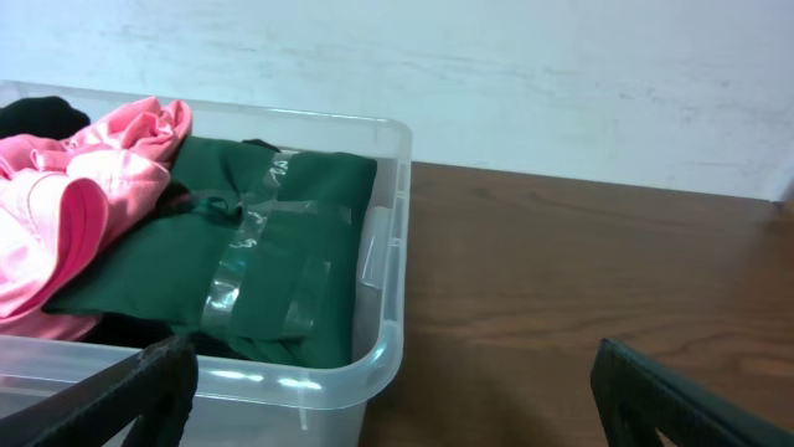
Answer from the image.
(1) Tell me the sideways offset of the pink garment at (x=75, y=212) relative to the end effector. [centimeters]
Solution: left: 12.8 cm
(2) Depth estimate for the pink garment at (x=75, y=212), please. [centimeters]
Solution: 16.0 cm
